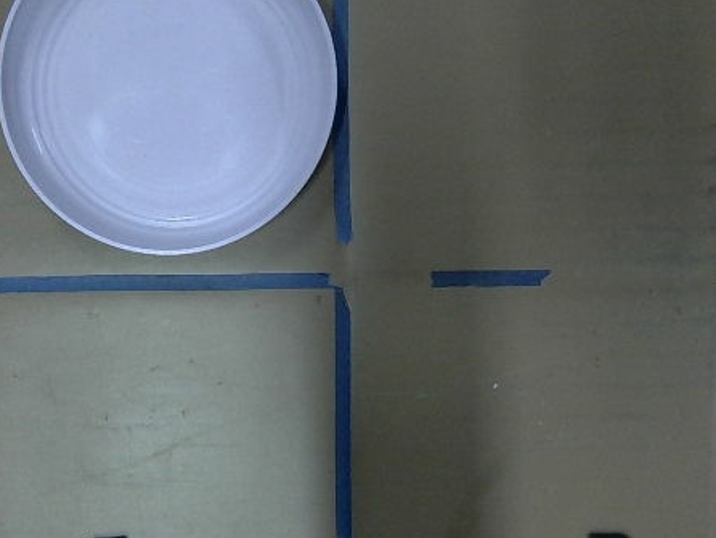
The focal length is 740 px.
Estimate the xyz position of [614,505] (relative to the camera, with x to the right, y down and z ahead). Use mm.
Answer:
(165, 153, 492)

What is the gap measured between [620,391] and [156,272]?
0.305m

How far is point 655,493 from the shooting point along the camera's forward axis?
1.622 feet

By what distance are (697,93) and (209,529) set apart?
0.414 meters

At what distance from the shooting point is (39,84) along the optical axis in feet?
1.444

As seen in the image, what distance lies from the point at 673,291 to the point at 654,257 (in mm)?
25

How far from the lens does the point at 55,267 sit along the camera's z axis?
1.498 ft

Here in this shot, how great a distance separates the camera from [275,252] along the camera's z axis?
0.465 metres

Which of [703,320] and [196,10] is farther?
[703,320]

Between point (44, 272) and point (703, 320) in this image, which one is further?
point (703, 320)

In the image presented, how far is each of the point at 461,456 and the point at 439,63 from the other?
24.9cm

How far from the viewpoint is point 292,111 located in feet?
1.488

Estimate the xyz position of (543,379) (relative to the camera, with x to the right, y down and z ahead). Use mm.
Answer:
(118, 71, 483)

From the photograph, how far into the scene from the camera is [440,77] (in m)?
0.466

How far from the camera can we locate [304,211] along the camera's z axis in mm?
465

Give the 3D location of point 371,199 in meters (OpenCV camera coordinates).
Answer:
(0.008, -0.043, 0.468)

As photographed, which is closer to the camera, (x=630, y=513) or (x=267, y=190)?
(x=267, y=190)

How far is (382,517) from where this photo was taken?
0.481 m

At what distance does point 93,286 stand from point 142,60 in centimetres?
14.4

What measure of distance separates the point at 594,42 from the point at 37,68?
34.2 centimetres

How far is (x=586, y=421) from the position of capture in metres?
0.487
